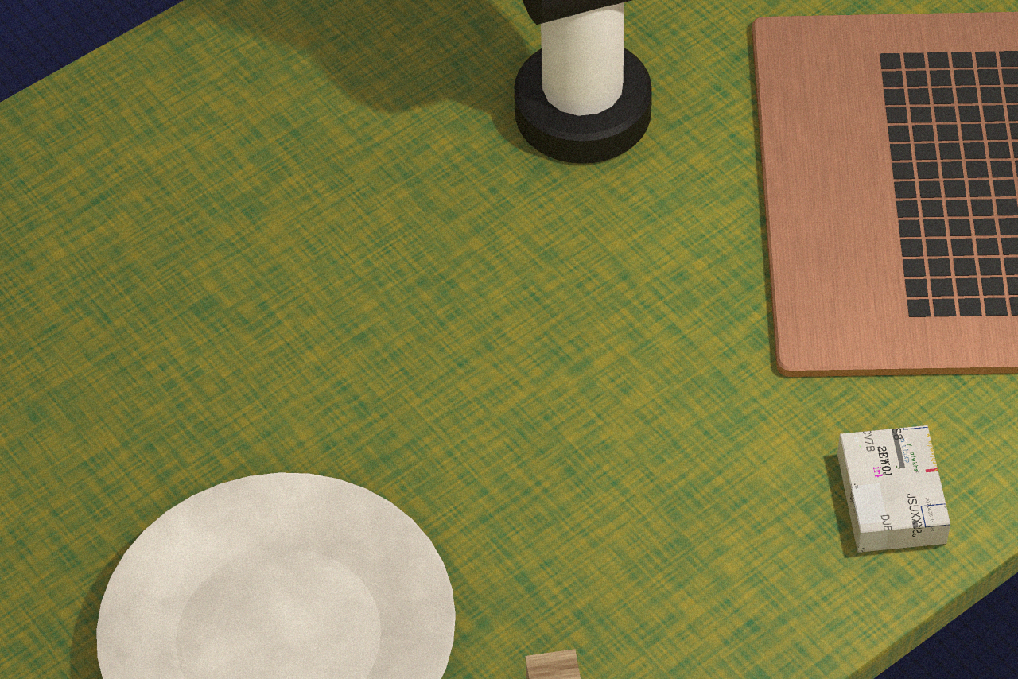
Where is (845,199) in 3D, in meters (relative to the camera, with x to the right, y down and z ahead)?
(0.259, -0.107, 2.077)

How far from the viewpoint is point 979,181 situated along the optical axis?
6.833 feet

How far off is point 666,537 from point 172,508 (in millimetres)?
351

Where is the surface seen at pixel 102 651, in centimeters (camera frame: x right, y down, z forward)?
(-27.8, 21.3, 184.7)

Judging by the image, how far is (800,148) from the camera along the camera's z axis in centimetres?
210.9

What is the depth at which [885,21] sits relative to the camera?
2186 mm

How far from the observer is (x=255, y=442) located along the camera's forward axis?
77.66 inches

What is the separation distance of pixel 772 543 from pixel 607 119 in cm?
38.5

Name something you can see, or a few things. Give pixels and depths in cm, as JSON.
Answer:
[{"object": "laptop", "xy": [891, 191], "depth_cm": 208.1}]

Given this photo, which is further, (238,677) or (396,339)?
(396,339)

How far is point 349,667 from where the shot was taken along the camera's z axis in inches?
73.01

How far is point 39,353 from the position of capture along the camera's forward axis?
6.646ft

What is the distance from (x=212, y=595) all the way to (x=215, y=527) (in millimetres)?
51

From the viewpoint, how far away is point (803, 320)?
201.0 centimetres

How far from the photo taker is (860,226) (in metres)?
2.061

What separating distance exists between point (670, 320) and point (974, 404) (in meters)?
0.233

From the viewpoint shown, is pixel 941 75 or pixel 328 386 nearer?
pixel 328 386

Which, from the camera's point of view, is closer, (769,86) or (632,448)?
(632,448)
